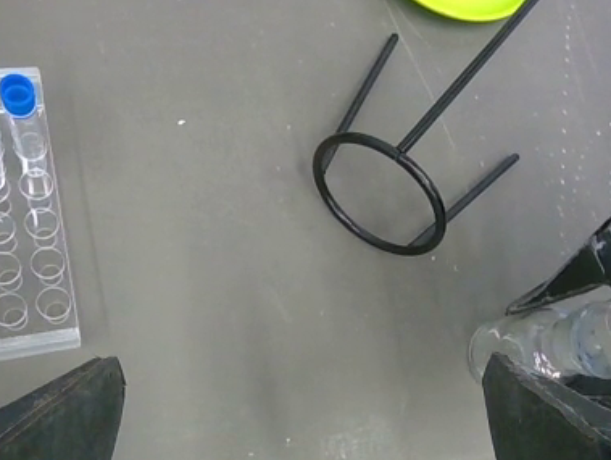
How far back from the lens is pixel (363, 378) in inches? Spell it out. fourteen inches
For this image, determine the depth of pixel (112, 280). I need it in inches. Spell it out. thirteen inches
quick check: pixel (141, 194) or pixel (610, 310) closer to cam? pixel (610, 310)
Need to know the nearer one: pixel (34, 192) or pixel (339, 204). pixel (34, 192)
If I'm looking through this camera, how far away is pixel (258, 108) in inches? Spell it out. fifteen inches
Calculate the distance from pixel (610, 310) to pixel (258, 108). I need it in inches. Spell it out. nine inches
Give me the direct distance from pixel (112, 280) to pixel (34, 192). I need it in inches. Spell it out. two inches
